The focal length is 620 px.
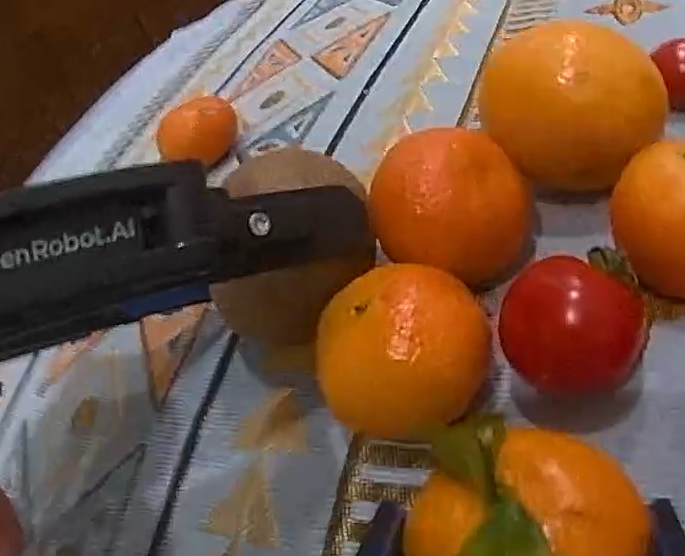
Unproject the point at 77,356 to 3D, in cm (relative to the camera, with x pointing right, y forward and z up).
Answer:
(-11.8, 25.3, -2.9)

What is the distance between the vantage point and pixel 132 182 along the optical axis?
0.10 m

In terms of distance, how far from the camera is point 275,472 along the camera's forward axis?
16.4cm

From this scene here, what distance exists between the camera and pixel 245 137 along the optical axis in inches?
12.67

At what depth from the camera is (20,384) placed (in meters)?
0.27

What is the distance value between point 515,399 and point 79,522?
15.1 cm

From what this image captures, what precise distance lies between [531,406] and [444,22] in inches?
10.23

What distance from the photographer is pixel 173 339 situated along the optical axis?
22.7 centimetres

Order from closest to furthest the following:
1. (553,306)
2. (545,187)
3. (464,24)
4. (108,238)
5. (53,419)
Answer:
(108,238) → (553,306) → (545,187) → (53,419) → (464,24)

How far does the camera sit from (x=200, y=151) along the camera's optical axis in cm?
29.7

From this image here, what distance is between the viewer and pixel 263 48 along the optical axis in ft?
1.40

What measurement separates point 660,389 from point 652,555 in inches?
2.00

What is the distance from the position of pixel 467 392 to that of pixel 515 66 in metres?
0.09

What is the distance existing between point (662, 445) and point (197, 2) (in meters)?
1.75

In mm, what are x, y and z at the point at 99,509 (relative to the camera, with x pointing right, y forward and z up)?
(-86, 187, -72)

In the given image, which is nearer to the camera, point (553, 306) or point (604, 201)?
point (553, 306)

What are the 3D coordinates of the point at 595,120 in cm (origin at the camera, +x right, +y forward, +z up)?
(6.6, 15.4, 4.5)

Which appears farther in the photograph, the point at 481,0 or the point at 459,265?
the point at 481,0

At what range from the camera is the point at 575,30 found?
0.526 feet

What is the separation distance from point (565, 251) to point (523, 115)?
0.04 m

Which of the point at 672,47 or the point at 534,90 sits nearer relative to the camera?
the point at 534,90

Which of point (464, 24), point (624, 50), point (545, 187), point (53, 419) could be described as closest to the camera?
point (624, 50)

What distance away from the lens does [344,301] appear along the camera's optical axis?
146 mm
